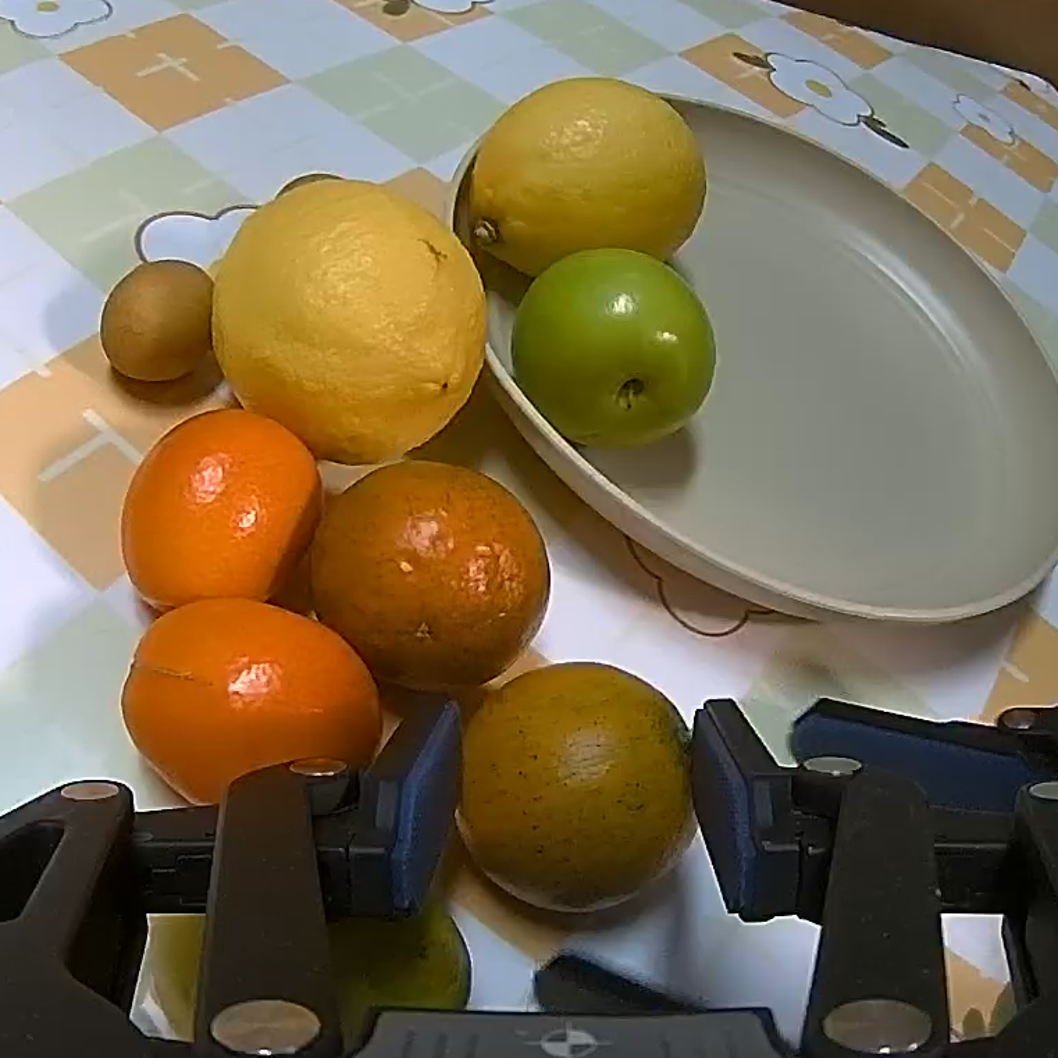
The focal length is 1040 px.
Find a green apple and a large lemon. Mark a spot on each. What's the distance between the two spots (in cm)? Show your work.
Green apple: at (613, 355), depth ≈ 22.3 cm
Large lemon: at (352, 303), depth ≈ 18.7 cm
Offset in the image plane ≈ 5.0 cm
Depth offset = 22.3 - 18.7 = 3.6 cm
Straight-line distance = √(offset in the image plane² + depth offset²) = √(5.0² + 3.6²) = 6.2 cm
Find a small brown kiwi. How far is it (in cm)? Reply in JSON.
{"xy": [159, 310], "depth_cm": 20.7}
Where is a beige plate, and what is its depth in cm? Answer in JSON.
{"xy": [884, 448], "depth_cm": 28.8}
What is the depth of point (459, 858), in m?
0.18
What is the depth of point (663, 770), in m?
0.15
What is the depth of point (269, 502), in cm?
18.1
